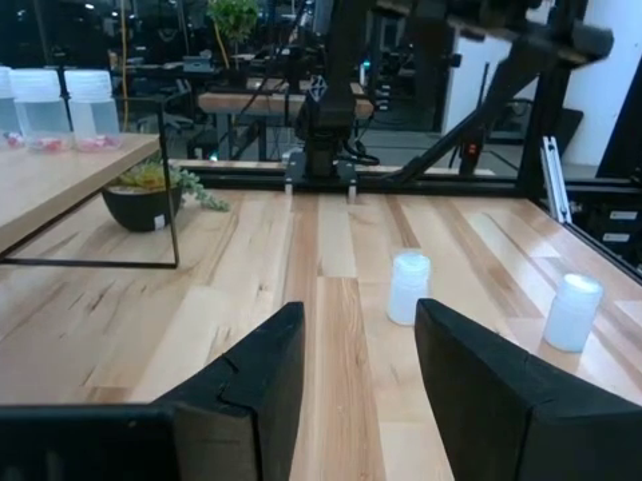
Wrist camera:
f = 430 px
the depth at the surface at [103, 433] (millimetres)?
36 millimetres
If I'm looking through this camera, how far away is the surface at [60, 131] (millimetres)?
367 millimetres
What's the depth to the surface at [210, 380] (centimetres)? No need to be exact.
7 centimetres
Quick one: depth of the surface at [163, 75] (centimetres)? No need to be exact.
364 centimetres
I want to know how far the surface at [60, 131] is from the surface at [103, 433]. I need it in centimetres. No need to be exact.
40 centimetres
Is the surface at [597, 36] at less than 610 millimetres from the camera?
yes
